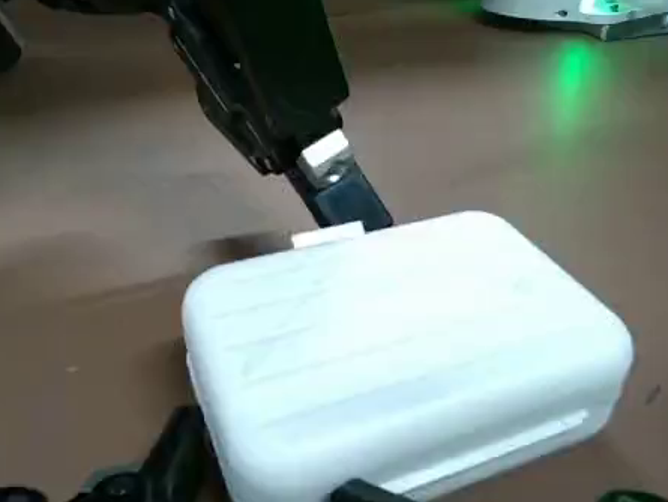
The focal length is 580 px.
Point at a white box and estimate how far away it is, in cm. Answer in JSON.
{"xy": [418, 359], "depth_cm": 13.5}
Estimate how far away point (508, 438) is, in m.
0.141
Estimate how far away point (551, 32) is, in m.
0.604
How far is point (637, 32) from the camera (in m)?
0.584
